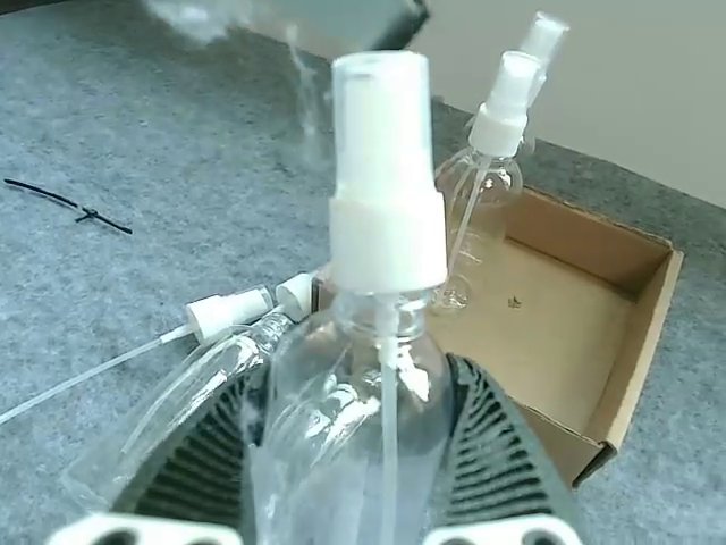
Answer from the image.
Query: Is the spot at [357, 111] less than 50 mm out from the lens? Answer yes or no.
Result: no
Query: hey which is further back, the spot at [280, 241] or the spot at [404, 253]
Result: the spot at [280, 241]
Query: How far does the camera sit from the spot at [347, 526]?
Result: 109 mm
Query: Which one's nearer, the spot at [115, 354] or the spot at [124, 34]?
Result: the spot at [115, 354]
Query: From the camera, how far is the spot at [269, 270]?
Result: 312 mm
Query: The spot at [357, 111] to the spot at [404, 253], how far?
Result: 27 mm
